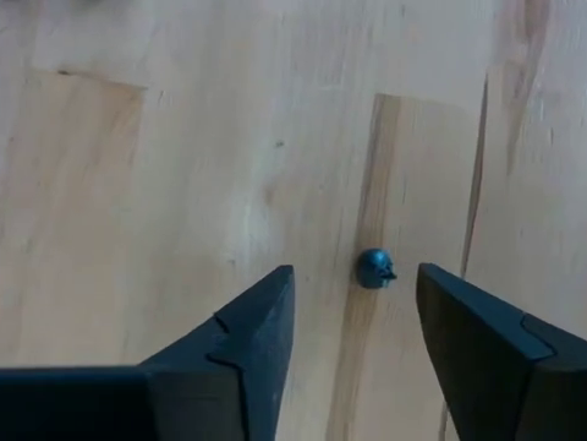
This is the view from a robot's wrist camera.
Q1. What is the true 3D distance from the point at column 204, row 50 to the tiny dark blue berry at column 374, row 266?
A1. approximately 10.5 cm

Q2. What's the depth to the tiny dark blue berry at column 374, row 266?
A2. approximately 14.5 cm

Q3. At what distance from the camera does the point at column 373, row 184 appear?
A3. approximately 15.3 cm

Q4. For this image, determine the depth of the point at column 290, row 207.
A4. approximately 15.3 cm

Q5. Distance of the point at column 111, row 178 from the lens?
A5. approximately 15.5 cm

